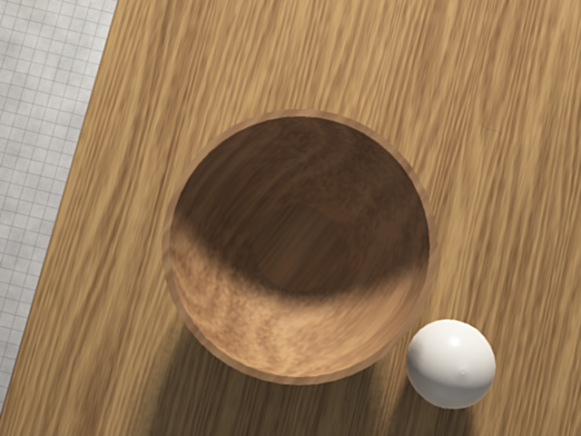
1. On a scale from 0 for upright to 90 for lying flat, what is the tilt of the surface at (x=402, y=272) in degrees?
33°.
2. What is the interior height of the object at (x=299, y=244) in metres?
0.044 metres.
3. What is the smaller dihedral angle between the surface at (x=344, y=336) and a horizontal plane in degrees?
54°.
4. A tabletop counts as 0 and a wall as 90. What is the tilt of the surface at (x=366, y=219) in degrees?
46°.
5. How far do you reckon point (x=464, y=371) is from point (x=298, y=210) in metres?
0.107 metres.
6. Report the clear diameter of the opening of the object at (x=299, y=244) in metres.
0.110 metres.
